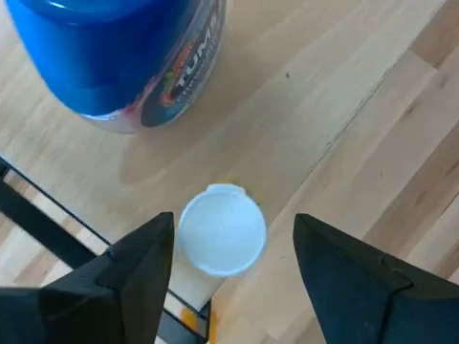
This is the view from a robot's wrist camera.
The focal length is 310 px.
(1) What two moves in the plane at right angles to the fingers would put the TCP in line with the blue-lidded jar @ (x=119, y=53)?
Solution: 1.2 inches to the left, 2.3 inches up
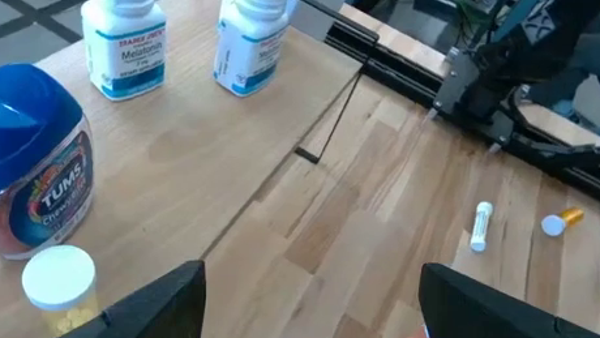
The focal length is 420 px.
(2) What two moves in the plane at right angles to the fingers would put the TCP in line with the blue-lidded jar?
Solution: 4.9 inches to the left, 0.6 inches up
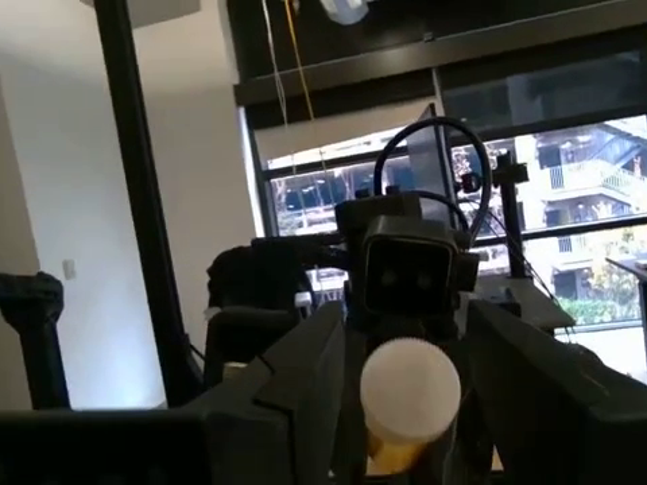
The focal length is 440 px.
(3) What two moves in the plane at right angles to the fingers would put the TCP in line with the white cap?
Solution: 0.0 inches to the left, 0.8 inches down
